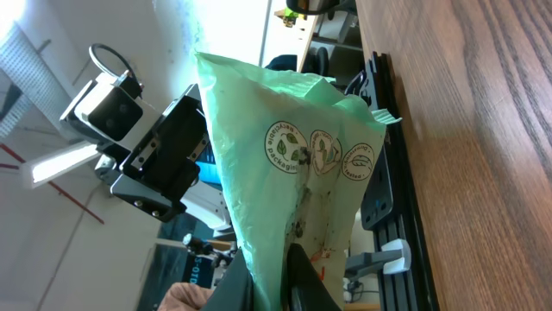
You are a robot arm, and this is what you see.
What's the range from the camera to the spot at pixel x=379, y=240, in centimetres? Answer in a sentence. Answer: Measured from the camera, the spot at pixel x=379, y=240 is 28.7 centimetres away.
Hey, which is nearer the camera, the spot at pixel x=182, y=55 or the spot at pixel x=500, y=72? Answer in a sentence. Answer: Looking at the spot at pixel x=182, y=55 and the spot at pixel x=500, y=72, what sits nearer the lens is the spot at pixel x=500, y=72.
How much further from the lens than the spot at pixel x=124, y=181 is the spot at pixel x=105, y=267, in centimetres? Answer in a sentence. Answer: The range offset of the spot at pixel x=105, y=267 beyond the spot at pixel x=124, y=181 is 281.6 centimetres.
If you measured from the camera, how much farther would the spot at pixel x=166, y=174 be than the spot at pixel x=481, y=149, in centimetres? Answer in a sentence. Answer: Along the depth axis, the spot at pixel x=166, y=174 lies beyond the spot at pixel x=481, y=149 by 10.2 centimetres.
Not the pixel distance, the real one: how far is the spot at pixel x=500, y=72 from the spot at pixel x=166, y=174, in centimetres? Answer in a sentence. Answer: A straight line from the spot at pixel x=500, y=72 to the spot at pixel x=166, y=174 would be 31.2 centimetres long.
